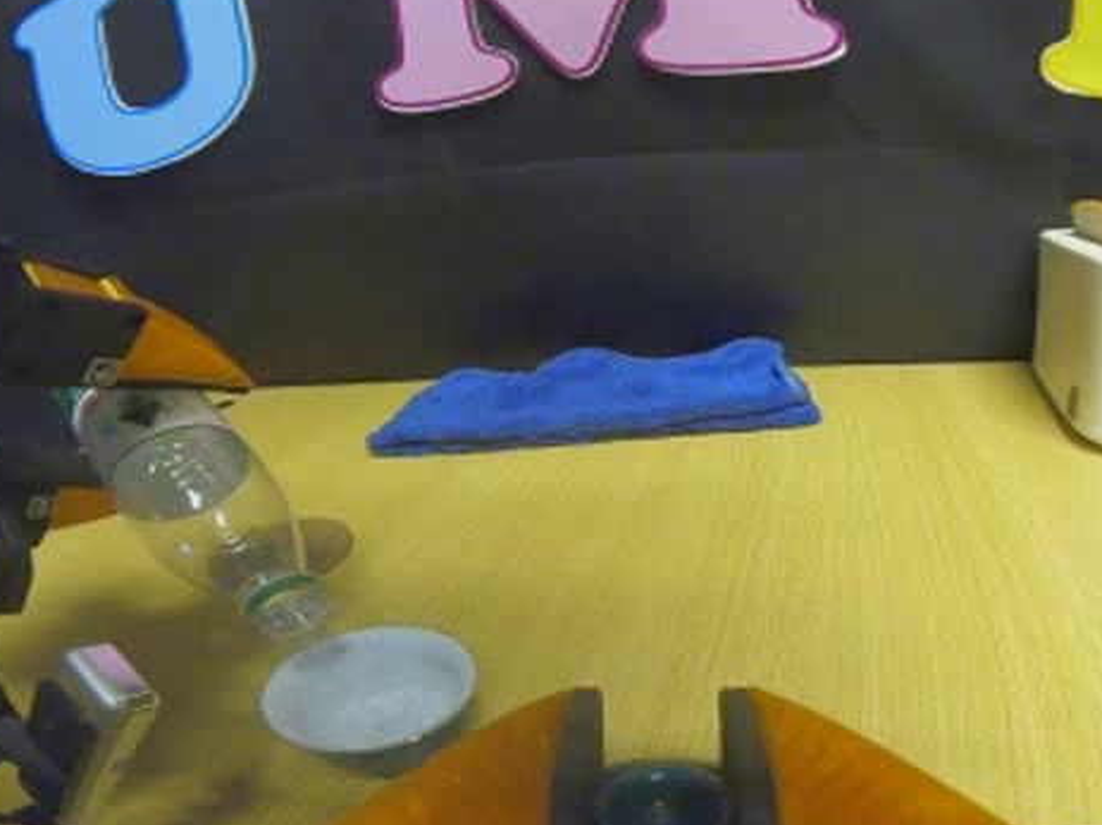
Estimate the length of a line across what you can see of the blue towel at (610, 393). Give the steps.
True size ~ 33.4 cm
Opposite edges: (401, 409), (798, 379)
Size in pixels = sqrt((798 - 401)**2 + (409 - 379)**2) = 398 px
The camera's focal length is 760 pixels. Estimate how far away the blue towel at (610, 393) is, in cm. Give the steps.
Distance = focal length * true size / size in pixels = 760 * 33.4 / 398 = 63.8 cm
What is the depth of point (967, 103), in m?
0.508
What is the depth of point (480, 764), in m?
0.108
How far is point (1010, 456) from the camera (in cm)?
47.0
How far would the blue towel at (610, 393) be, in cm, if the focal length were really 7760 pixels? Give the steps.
Distance = focal length * true size / size in pixels = 7760 * 33.4 / 398 = 651.2 cm
